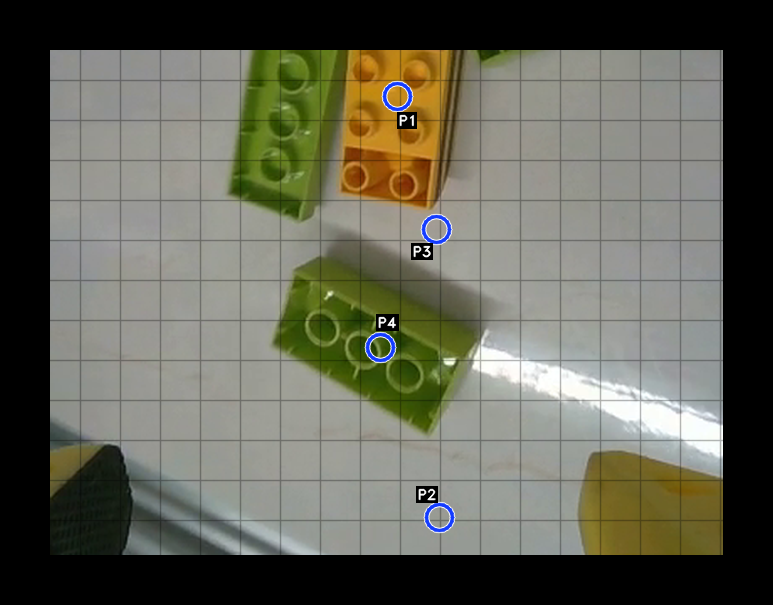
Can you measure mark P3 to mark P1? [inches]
1.9 inches
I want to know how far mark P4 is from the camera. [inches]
8.7 inches
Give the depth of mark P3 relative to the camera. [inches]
8.8 inches
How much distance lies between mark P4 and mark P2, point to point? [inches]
3.1 inches
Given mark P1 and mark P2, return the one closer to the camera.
Mark P1
